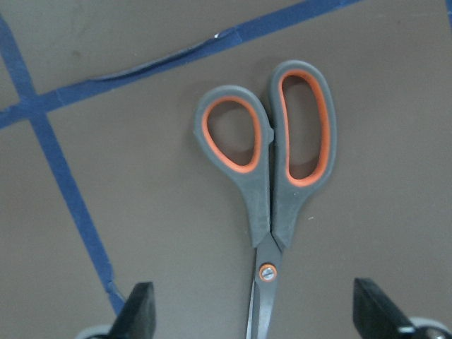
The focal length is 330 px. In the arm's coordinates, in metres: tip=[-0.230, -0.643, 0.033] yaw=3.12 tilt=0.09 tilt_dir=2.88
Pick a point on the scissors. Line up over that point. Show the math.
Scissors: at (272, 225)
Where the gripper would land: (241, 257)
Error right in the picture ≈ 0.018 m
Error up in the picture ≈ 0.021 m
Picture right, in the arm's axes = (cos(yaw), sin(yaw)) = (cos(3.12), sin(3.12)) = (-1.000, 0.022)
Picture up, in the arm's axes = (-sin(yaw), cos(yaw)) = (-0.022, -1.000)
Move = error right * picture right + error up * picture up = 0.018 * (-1.000, 0.022) + 0.021 * (-0.022, -1.000) = (-0.018, -0.021) m
New position = tip + move = (-0.230, -0.643) + (-0.018, -0.021) = (-0.248, -0.664) m
Distance to move = sqrt((-0.018)^2 + (-0.021)^2) = 0.028 m
Lined up already (within 0.02 m)? 0.028 >= 0.02, so no
